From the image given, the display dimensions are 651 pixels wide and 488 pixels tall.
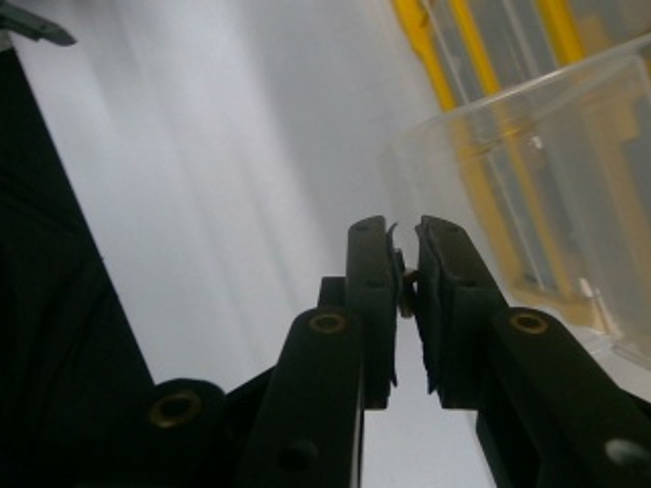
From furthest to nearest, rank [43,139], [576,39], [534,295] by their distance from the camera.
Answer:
[43,139]
[534,295]
[576,39]

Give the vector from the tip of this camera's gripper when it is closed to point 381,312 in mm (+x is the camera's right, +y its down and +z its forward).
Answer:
(-9, 6, -30)

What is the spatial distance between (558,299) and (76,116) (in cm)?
43.9

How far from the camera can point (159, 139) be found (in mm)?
420

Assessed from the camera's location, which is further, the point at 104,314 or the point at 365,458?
the point at 104,314

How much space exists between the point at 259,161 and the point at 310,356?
36.6 centimetres

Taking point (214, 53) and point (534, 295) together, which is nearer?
point (534, 295)

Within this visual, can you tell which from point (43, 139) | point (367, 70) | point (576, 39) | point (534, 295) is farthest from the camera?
point (43, 139)

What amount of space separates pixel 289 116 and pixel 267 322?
192 mm

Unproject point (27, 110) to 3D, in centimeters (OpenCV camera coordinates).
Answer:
(-29.7, -13.4, 47.1)

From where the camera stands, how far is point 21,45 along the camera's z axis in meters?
0.42

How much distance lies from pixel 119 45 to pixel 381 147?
255 mm

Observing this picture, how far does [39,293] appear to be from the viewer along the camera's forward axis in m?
0.48

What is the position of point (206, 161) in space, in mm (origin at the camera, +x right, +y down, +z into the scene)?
(-108, -76, 418)

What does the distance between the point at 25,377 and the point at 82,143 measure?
0.812 ft

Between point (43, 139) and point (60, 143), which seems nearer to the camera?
point (60, 143)

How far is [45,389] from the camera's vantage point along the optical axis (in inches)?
19.04

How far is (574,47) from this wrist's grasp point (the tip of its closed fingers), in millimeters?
157

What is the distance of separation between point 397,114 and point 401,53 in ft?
0.18

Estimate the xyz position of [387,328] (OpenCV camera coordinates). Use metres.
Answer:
(0.012, 0.016, 0.082)

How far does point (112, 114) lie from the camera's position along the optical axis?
42.1 cm

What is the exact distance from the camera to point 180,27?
41.4 centimetres

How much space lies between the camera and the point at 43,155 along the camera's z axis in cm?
47.4

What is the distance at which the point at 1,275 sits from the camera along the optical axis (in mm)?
472

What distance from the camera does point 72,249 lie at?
0.49m

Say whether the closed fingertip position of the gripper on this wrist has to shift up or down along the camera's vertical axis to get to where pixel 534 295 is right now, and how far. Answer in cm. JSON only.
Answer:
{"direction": "down", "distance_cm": 3.6}

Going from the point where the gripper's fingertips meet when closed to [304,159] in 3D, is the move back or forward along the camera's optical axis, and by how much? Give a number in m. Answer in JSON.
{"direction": "forward", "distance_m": 0.302}
